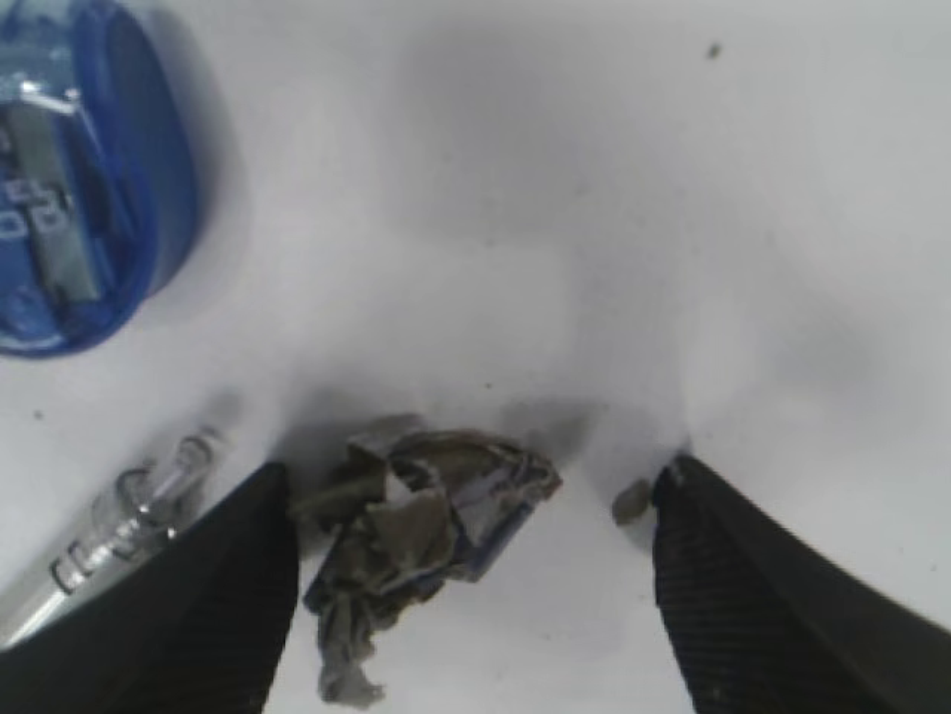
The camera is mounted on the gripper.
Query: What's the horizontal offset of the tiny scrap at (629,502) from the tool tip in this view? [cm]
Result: 2.6 centimetres right
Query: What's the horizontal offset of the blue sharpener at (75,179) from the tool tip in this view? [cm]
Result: 4.3 centimetres left
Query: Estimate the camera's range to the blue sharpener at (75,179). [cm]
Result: 7.9 centimetres
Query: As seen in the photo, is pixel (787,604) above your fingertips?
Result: no
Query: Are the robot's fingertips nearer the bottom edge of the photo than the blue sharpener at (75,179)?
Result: yes
